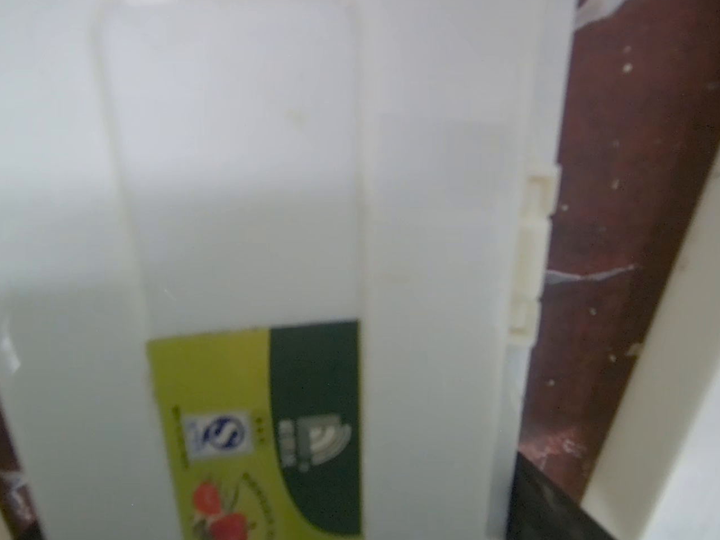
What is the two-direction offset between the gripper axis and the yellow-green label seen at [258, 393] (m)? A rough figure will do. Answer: Left: 0.01 meters / up: 0.04 meters
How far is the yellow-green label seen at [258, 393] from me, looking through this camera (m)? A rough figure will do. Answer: 0.06 meters
